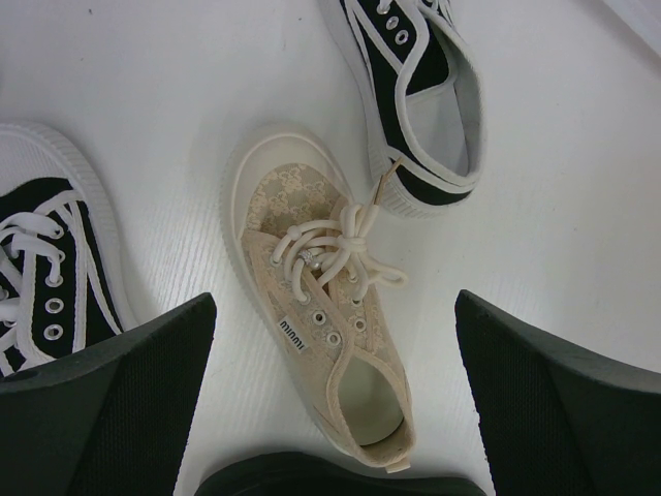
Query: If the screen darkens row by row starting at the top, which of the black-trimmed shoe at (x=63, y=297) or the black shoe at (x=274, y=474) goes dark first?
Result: the black-trimmed shoe
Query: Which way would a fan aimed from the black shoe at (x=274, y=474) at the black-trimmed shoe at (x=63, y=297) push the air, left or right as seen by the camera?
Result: left
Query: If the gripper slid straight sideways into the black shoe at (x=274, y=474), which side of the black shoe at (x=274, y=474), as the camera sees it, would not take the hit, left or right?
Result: left
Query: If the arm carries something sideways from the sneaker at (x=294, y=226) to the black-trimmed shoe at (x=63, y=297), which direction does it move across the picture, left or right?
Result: left
